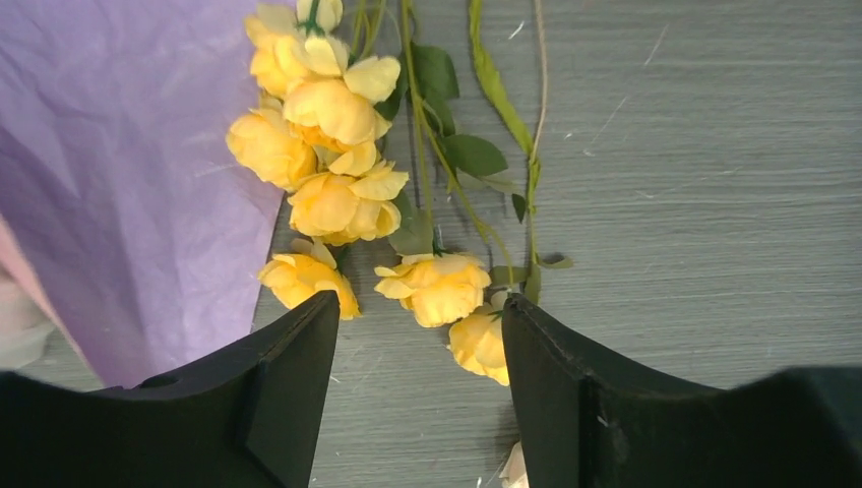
Question: how far is the purple paper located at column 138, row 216 in front of gripper along the direction its pointing
Use millimeters. Answer in a sentence.
Answer: Along where the gripper points, the separation between its tips and the purple paper is 99 mm.

Question: Lateral shift needed to align the end effector with the purple paper, in millimeters? Answer in a sentence.
Answer: Measured sideways from the fingers, the position of the purple paper is 167 mm to the left.

